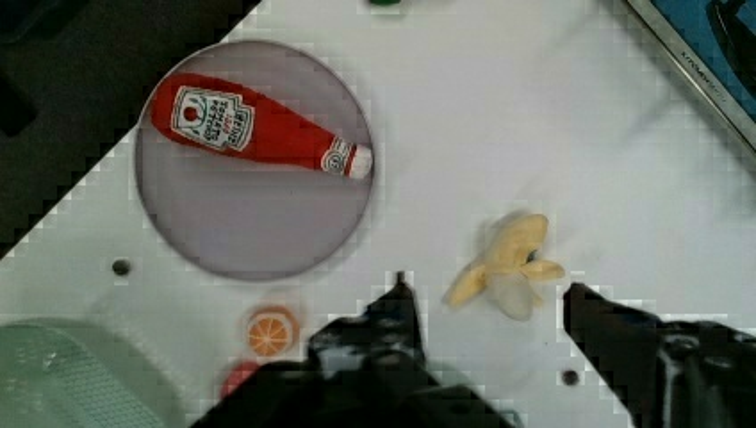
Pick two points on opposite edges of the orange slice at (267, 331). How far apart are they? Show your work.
Real size ≈ 5.1 cm
Endpoints: (248, 331), (296, 331)
Size in the image = 296 - 248 = 48 px
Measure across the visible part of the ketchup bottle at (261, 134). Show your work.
Real size ≈ 6.4 cm
Endpoints: (255, 162), (270, 99)
Size in the image = √((270 - 255)² + (162 - 99)²) = 65 px
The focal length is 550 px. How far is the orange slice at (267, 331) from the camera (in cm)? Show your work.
Distance from the camera = focal length × real size / size in the image = 550 × 5.1 / 48 = 58.4 cm
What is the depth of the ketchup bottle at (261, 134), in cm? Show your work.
Distance from the camera = focal length × real size / size in the image = 550 × 6.4 / 65 = 54.2 cm
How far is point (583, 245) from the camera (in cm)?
59.9
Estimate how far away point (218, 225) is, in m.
0.587
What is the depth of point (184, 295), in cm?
58.6
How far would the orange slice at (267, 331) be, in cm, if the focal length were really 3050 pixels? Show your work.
Distance from the camera = focal length × real size / size in the image = 3050 × 5.1 / 48 = 324.1 cm
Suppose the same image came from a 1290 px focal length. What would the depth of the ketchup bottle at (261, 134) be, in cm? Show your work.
Distance from the camera = focal length × real size / size in the image = 1290 × 6.4 / 65 = 127.0 cm
